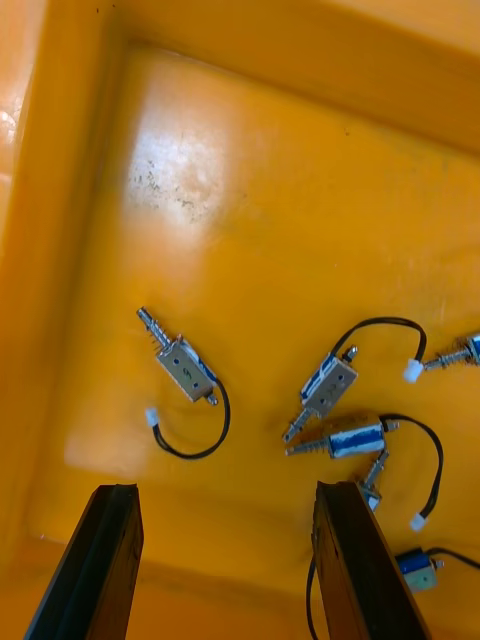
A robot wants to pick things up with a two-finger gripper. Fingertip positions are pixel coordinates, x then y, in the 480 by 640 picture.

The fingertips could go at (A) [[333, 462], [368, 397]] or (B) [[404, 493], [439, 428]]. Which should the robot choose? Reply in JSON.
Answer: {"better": "A", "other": "finger_hits_object"}

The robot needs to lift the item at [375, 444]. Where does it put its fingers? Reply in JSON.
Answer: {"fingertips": [[346, 405], [406, 516]]}

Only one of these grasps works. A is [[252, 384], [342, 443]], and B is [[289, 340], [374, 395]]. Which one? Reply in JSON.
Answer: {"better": "B", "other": "blocked"}

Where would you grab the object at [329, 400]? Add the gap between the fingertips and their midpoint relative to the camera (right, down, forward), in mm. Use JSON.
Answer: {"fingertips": [[264, 408], [377, 359]], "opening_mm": 66, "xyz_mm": [48, 39, 209]}

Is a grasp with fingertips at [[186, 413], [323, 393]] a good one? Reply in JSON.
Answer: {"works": false, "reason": "blocked"}

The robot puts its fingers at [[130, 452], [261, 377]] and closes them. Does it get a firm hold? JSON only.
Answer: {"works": true}

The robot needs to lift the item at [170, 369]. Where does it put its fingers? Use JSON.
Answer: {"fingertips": [[182, 310], [199, 464]]}

